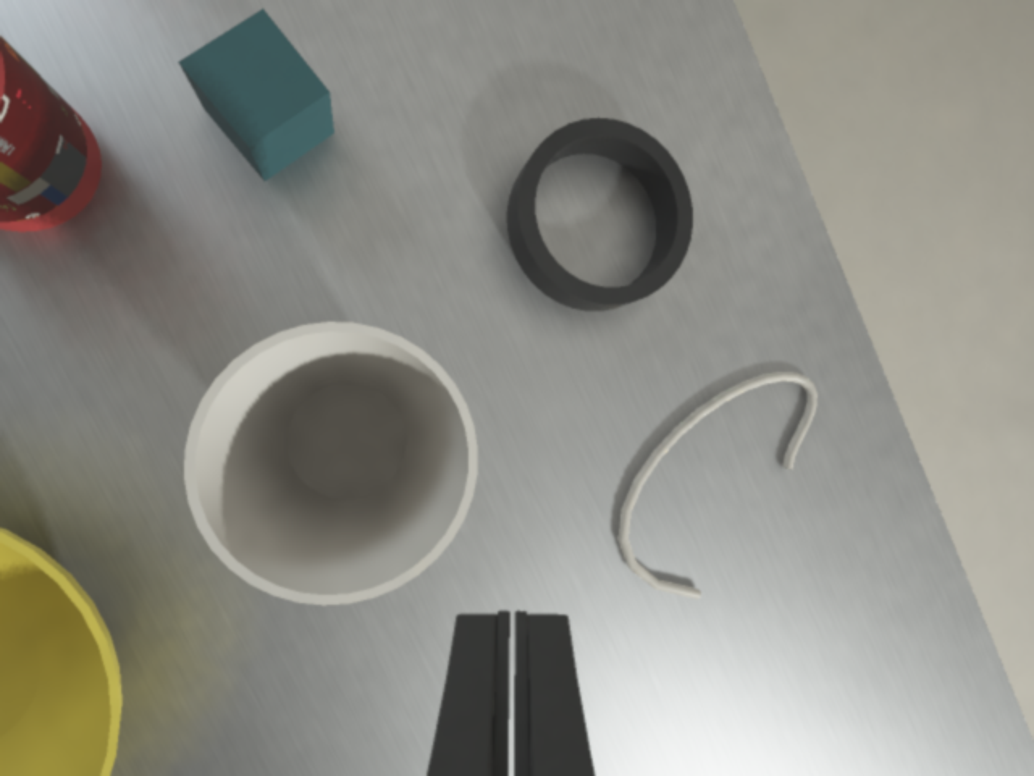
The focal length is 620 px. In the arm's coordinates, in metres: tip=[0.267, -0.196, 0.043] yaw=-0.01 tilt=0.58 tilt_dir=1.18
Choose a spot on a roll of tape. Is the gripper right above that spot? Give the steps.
Roll of tape: at (651, 178)
Spot straight below the gripper: (430, 505)
Offset right in the picture: about 0.122 m
Offset up in the picture: about 0.156 m
Picture right, in the arm's axes = (cos(yaw), sin(yaw)) = (cos(-0.01), sin(-0.01)) = (1.000, -0.010)
Picture up, in the arm's axes = (-sin(yaw), cos(yaw)) = (0.010, 1.000)
Move = offset right * picture right + offset up * picture up = 0.122 * (1.000, -0.010) + 0.156 * (0.010, 1.000) = (0.124, 0.155) m
Goal = tip + move = (0.267, -0.196) + (0.124, 0.155) = (0.391, -0.041) m
Distance to move = sqrt(0.124^2 + 0.155^2) = 0.198 m
Lined up (within 0.02 m)? 0.198 >= 0.02, so no
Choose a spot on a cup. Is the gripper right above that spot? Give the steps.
Cup: at (330, 463)
Spot straight below the gripper: (430, 505)
Offset right in the picture: about -0.040 m
Offset up in the picture: about 0.009 m
Picture right, in the arm's axes = (cos(yaw), sin(yaw)) = (cos(-0.01), sin(-0.01)) = (1.000, -0.010)
Picture up, in the arm's axes = (-sin(yaw), cos(yaw)) = (0.010, 1.000)
Move = offset right * picture right + offset up * picture up = -0.040 * (1.000, -0.010) + 0.009 * (0.010, 1.000) = (-0.040, 0.009) m
Goal = tip + move = (0.267, -0.196) + (-0.040, 0.009) = (0.227, -0.187) m
Distance to move = sqrt((-0.040)^2 + 0.009^2) = 0.041 m
Lined up (within 0.02 m)? 0.041 >= 0.02, so no
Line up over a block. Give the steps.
Block: at (260, 94)
Spot straight below the gripper: (430, 505)
Offset right in the picture: about -0.067 m
Offset up in the picture: about 0.163 m
Picture right, in the arm's axes = (cos(yaw), sin(yaw)) = (cos(-0.01), sin(-0.01)) = (1.000, -0.010)
Picture up, in the arm's axes = (-sin(yaw), cos(yaw)) = (0.010, 1.000)
Move = offset right * picture right + offset up * picture up = -0.067 * (1.000, -0.010) + 0.163 * (0.010, 1.000) = (-0.065, 0.164) m
Goal = tip + move = (0.267, -0.196) + (-0.065, 0.164) = (0.202, -0.032) m
Distance to move = sqrt((-0.065)^2 + 0.164^2) = 0.176 m
Lined up before the move (within 0.02 m)? 0.176 >= 0.02, so no
